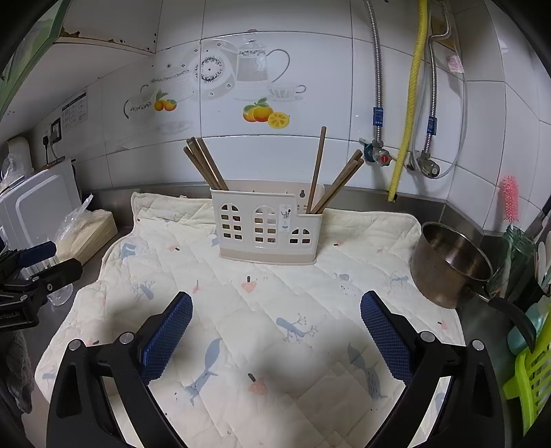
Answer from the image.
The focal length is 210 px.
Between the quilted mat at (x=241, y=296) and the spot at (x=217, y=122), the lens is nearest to the quilted mat at (x=241, y=296).
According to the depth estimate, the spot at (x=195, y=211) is 46.9 centimeters from the camera.
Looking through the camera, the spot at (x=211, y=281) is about 35.9 centimeters away.
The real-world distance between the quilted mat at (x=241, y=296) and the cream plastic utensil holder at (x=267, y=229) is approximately 12.3 centimeters.
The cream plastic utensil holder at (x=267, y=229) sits 36.7 centimeters from the camera.
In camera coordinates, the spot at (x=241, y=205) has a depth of 34.9 centimeters.
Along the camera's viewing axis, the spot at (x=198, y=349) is 24.1 centimeters out.
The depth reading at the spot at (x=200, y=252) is 42.6 centimeters.
